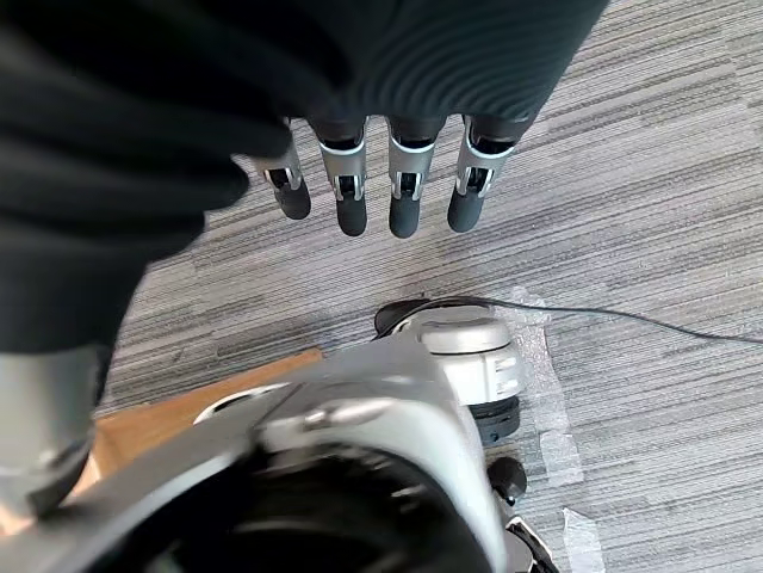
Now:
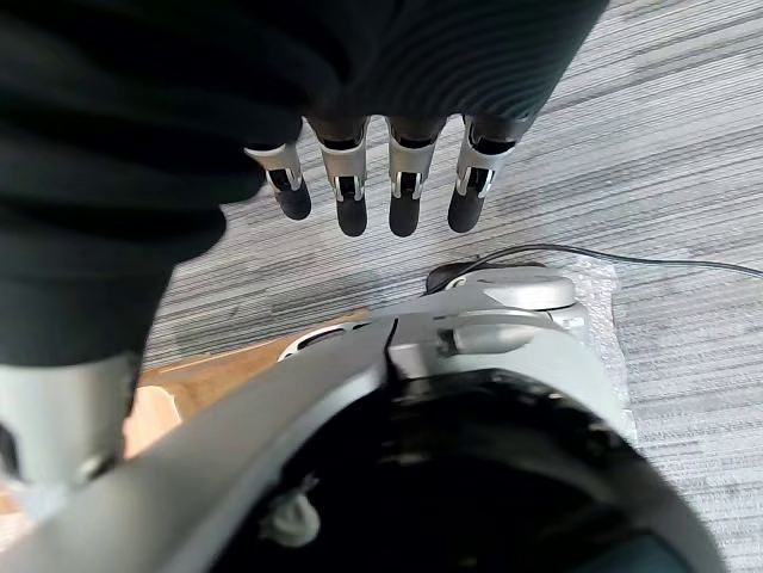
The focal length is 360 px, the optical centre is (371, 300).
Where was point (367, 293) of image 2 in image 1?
[317, 332]
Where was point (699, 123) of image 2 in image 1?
[605, 173]
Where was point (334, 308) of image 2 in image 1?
[283, 349]
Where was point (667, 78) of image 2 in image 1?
[575, 135]
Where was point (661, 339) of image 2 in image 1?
[591, 366]
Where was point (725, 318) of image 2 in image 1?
[644, 344]
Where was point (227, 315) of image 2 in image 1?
[169, 361]
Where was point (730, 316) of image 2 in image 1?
[648, 342]
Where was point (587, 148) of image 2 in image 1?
[512, 195]
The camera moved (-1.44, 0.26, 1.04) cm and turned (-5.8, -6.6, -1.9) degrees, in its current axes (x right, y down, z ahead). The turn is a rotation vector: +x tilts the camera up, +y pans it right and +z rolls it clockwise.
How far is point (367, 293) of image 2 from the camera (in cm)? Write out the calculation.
In image 1: (317, 332)
Lens distortion: small
With the camera's turn undone = (317, 332) rotated by (5.8, 6.6, 1.9) degrees = (359, 294)
Shift in x = 359 - 367 = -8 px, too small to triangulate
Estimated depth ≈ 62.6 cm
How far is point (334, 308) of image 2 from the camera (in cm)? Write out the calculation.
In image 1: (283, 349)
Lens distortion: small
With the camera's turn undone = (283, 349) rotated by (5.8, 6.6, 1.9) degrees = (326, 309)
Shift in x = 326 - 334 = -8 px, too small to triangulate
Estimated depth ≈ 64.5 cm
